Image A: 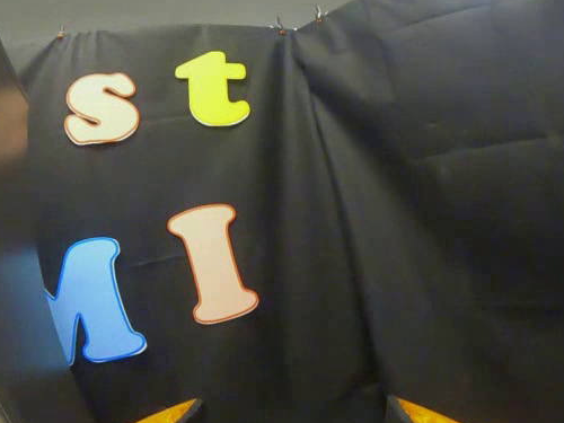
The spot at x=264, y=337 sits 85.2 cm from the camera.
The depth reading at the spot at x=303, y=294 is 86.9 cm.
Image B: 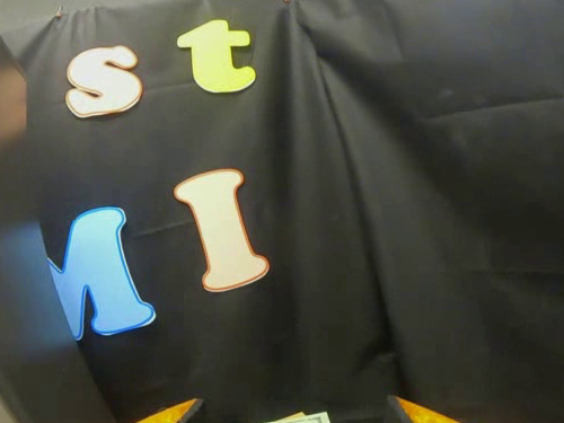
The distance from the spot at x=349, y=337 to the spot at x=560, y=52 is 89.5 cm.
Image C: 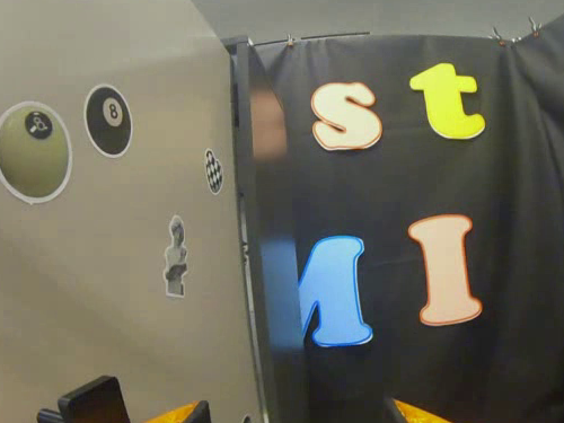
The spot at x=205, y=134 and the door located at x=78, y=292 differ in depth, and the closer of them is the door located at x=78, y=292.
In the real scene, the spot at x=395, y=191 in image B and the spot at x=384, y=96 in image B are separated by 26.3 cm, point to point.
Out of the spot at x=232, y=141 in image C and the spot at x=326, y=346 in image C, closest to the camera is the spot at x=232, y=141 in image C.
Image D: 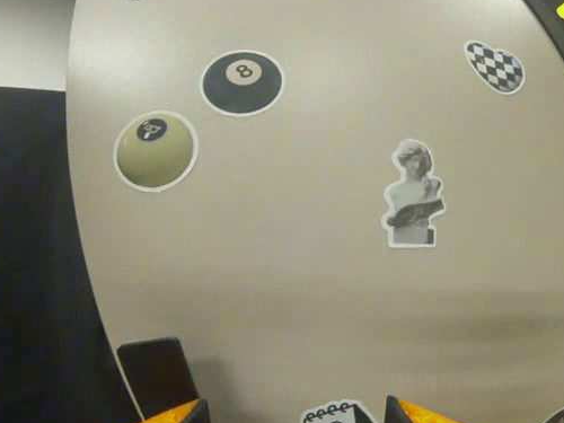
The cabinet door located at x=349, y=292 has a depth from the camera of 16.8 cm.
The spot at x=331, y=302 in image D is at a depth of 16.7 cm.
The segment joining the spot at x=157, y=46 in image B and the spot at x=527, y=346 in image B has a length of 121.3 cm.
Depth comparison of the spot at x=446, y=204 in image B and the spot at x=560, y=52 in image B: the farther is the spot at x=446, y=204 in image B.
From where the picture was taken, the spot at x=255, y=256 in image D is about 16.9 cm away.
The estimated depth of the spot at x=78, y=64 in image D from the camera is 18.2 cm.
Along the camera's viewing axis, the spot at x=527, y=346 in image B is 58.2 cm out.
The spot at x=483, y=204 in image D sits 18.0 cm from the camera.
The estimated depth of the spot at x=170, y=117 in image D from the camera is 17.8 cm.
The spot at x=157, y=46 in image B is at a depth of 83.9 cm.
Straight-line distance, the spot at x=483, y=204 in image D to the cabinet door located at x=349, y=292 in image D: 9.6 cm.
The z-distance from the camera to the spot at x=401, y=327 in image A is 77.9 cm.
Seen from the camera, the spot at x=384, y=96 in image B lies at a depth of 80.2 cm.
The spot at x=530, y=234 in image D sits 18.0 cm from the camera.
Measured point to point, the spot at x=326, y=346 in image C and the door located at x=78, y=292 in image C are 76.8 cm apart.
